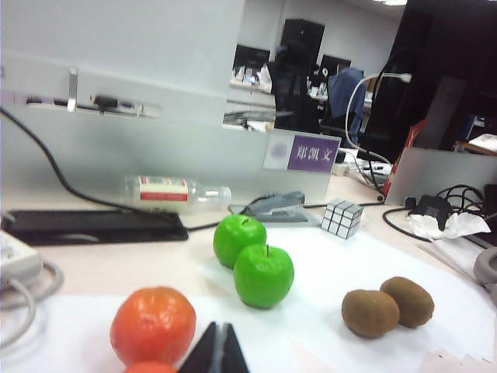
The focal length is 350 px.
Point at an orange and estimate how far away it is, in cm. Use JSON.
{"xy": [153, 325], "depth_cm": 30.9}
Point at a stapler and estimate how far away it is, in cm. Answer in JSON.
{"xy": [279, 206], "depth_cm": 70.1}
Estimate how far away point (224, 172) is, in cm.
72.5
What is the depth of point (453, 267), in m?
0.67
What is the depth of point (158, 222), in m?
0.59
